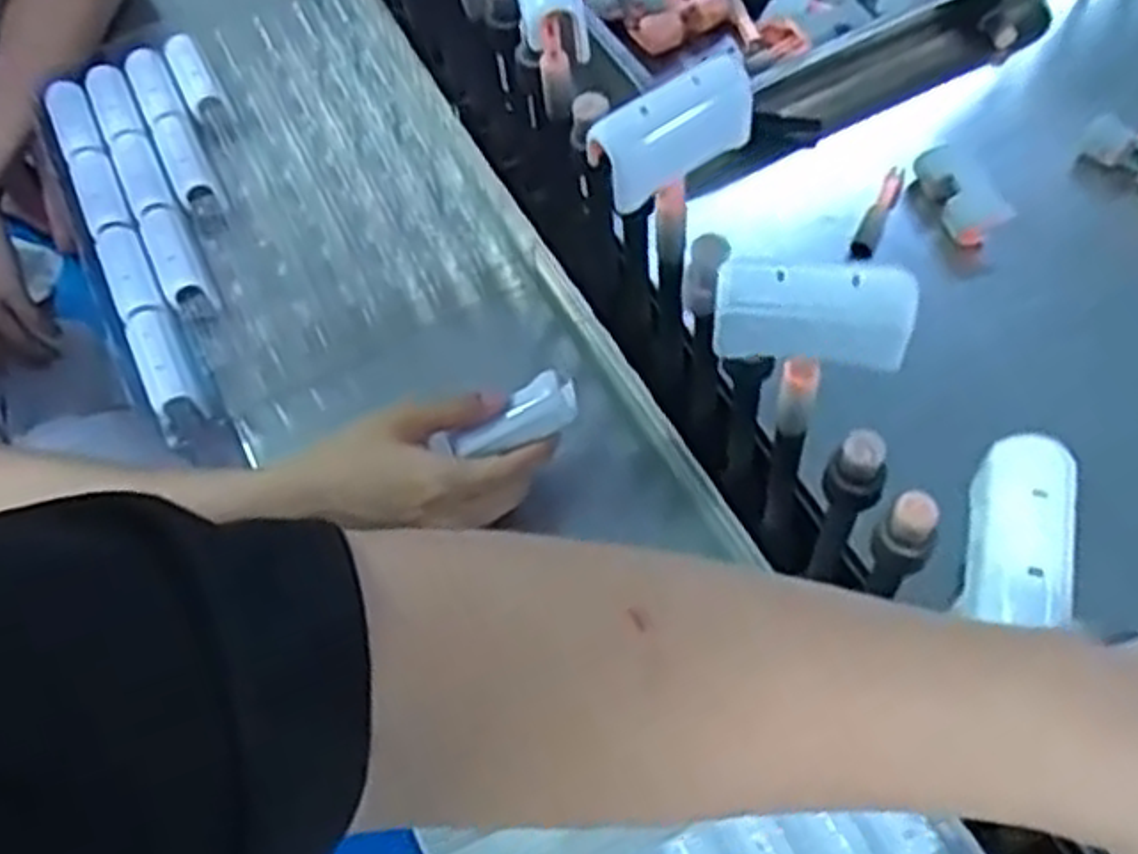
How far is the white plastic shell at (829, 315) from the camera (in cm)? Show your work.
Edge pixels: (714, 302), (917, 318)
Actual size ≈ 8.1 cm
Size in the image = √((917 - 714)² + (318 - 302)²) = 204 px
Focal length ≈ 1100 px
Depth = focal length × actual size / size in the image = 1100 × 8.1 / 204 = 43.7 cm
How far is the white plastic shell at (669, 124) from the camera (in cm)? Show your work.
Edge pixels: (592, 160), (747, 73)
Actual size ≈ 8.1 cm
Size in the image = √((747 - 592)² + (160 - 73)²) = 178 px
Depth = focal length × actual size / size in the image = 1100 × 8.1 / 178 = 50.1 cm
